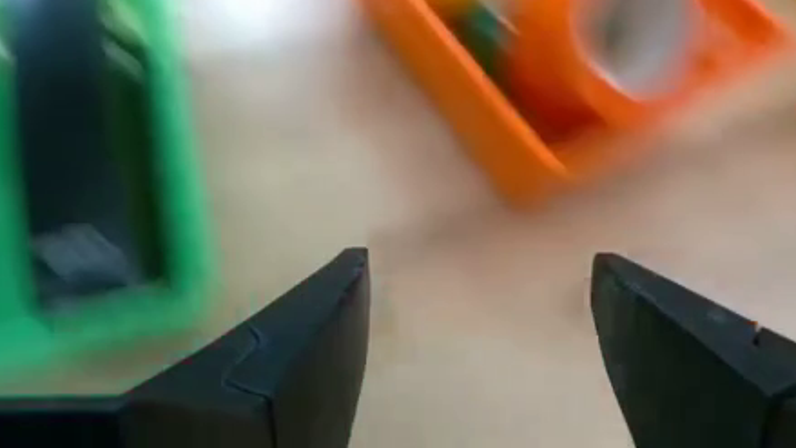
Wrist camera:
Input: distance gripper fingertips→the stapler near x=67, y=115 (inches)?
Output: 5.5
